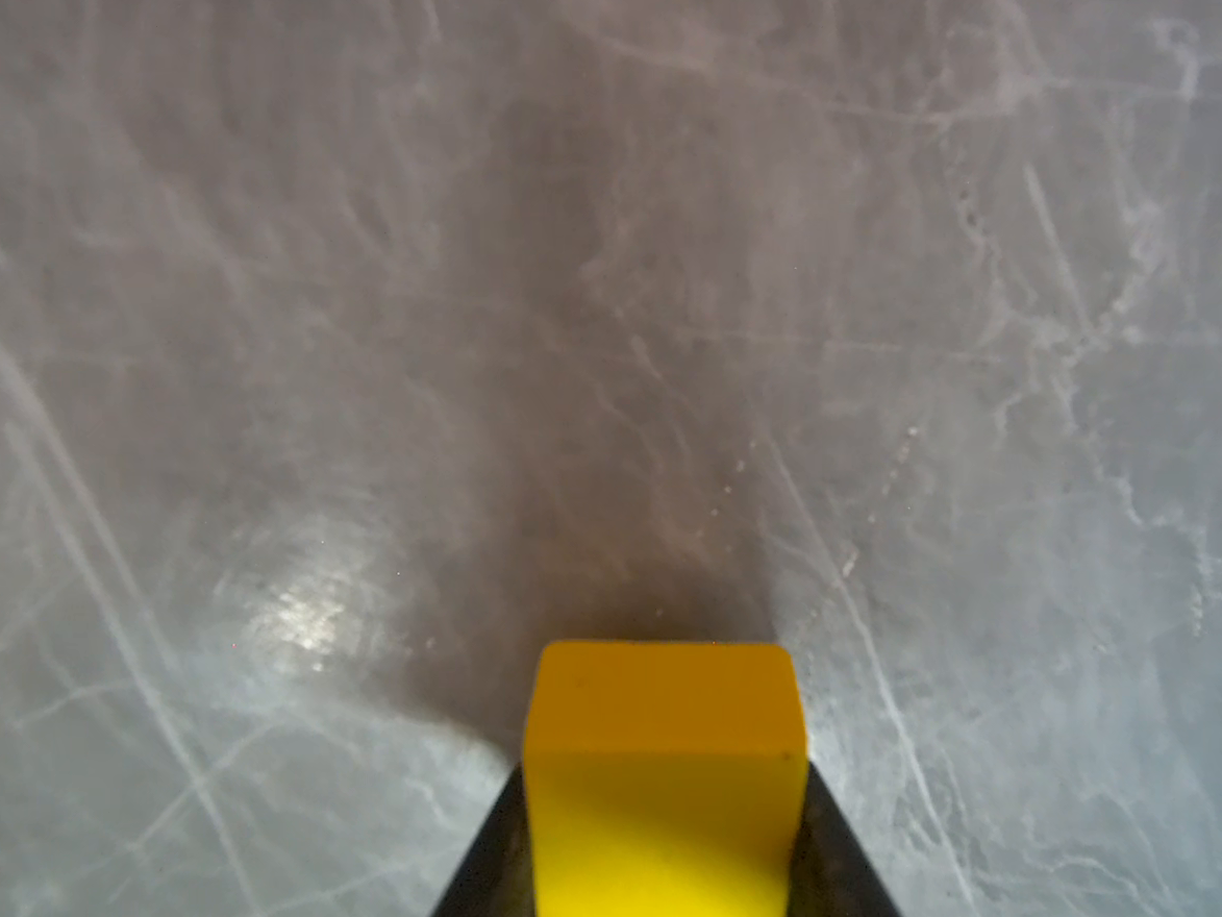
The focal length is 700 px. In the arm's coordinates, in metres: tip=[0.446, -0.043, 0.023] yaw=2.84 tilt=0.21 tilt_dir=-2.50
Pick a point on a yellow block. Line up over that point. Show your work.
Yellow block: at (662, 828)
Spot straight below the gripper: (666, 798)
Error right in the picture: about -0.002 m
Error up in the picture: about 0.008 m, after correcting for the viewing angle (in raw pixels, the point is below the landing spot)
Picture right, in the arm's axes = (cos(yaw), sin(yaw)) = (cos(2.84), sin(2.84)) = (-0.955, 0.297)
Picture up, in the arm's axes = (-sin(yaw), cos(yaw)) = (-0.297, -0.955)
Move = error right * picture right + error up * picture up = -0.002 * (-0.955, 0.297) + 0.008 * (-0.297, -0.955) = (0.000, -0.008) m
New position = tip + move = (0.446, -0.043) + (0.000, -0.008) = (0.446, -0.051) m
Length of the move = sqrt(0.000^2 + (-0.008)^2) = 0.008 m
Lined up before moving (within 0.02 m)? 0.008 < 0.02, so yes
